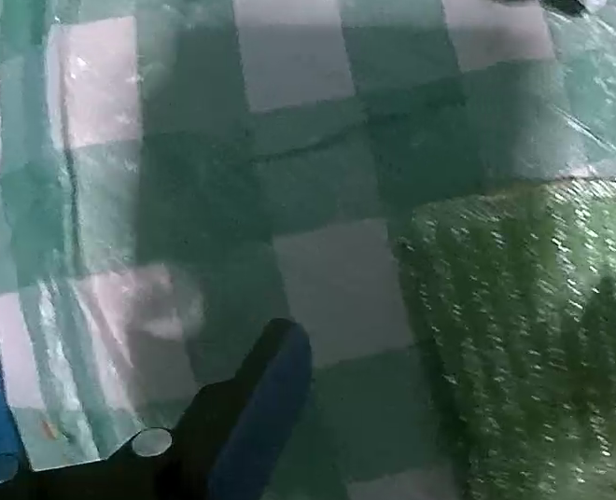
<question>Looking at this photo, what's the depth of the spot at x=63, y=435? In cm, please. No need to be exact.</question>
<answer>16 cm</answer>
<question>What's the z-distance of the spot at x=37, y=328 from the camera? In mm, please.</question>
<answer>159 mm</answer>
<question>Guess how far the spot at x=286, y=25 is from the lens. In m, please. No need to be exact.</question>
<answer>0.15 m</answer>
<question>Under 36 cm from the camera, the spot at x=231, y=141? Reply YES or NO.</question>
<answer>YES</answer>
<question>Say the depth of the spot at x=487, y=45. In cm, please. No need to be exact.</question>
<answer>15 cm</answer>
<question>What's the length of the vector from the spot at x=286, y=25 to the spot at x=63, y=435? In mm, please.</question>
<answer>138 mm</answer>
